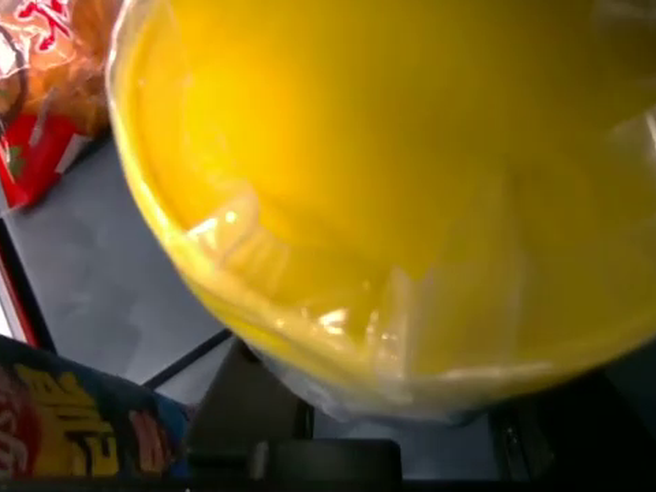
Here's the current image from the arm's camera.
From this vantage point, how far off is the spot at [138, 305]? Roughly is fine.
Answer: About 11 inches
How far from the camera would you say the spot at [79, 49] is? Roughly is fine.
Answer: About 11 inches
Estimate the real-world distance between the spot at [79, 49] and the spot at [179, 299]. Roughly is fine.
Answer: About 6 inches
